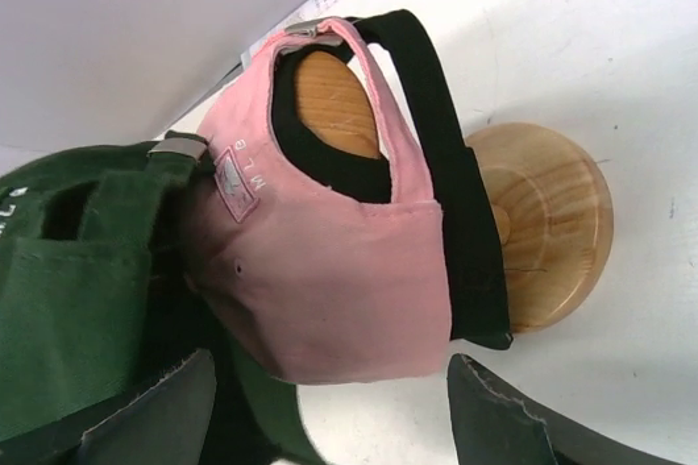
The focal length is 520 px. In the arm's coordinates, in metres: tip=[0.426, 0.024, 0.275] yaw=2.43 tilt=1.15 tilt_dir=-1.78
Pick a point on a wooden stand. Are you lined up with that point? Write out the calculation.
Wooden stand: pixel (545, 186)
Spot straight below the gripper: (639, 344)
Error right in the picture: about -0.050 m
Error up in the picture: about 0.107 m
Picture right, in the arm's axes = (cos(yaw), sin(yaw)) = (cos(2.43), sin(2.43)) = (-0.757, 0.653)
Picture up, in the arm's axes = (-sin(yaw), cos(yaw)) = (-0.653, -0.757)
Move = error right * picture right + error up * picture up = -0.050 * (-0.757, 0.653) + 0.107 * (-0.653, -0.757) = (-0.032, -0.114) m
Goal = tip + move = (0.426, 0.024) + (-0.032, -0.114) = (0.394, -0.090) m
Length of the move = sqrt((-0.032)^2 + (-0.114)^2) = 0.118 m
Lined up (within 0.02 m)? 0.118 >= 0.02, so no
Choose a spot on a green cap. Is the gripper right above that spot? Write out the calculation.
Green cap: pixel (63, 304)
Spot straight below the gripper: (639, 344)
Error right in the picture: about -0.063 m
Error up in the picture: about 0.017 m
Picture right, in the arm's axes = (cos(yaw), sin(yaw)) = (cos(2.43), sin(2.43)) = (-0.757, 0.653)
Picture up, in the arm's axes = (-sin(yaw), cos(yaw)) = (-0.653, -0.757)
Move = error right * picture right + error up * picture up = -0.063 * (-0.757, 0.653) + 0.017 * (-0.653, -0.757) = (0.037, -0.054) m
Goal = tip + move = (0.426, 0.024) + (0.037, -0.054) = (0.463, -0.030) m
Length of the move = sqrt(0.037^2 + (-0.054)^2) = 0.065 m
Lined up (within 0.02 m)? 0.065 >= 0.02, so no
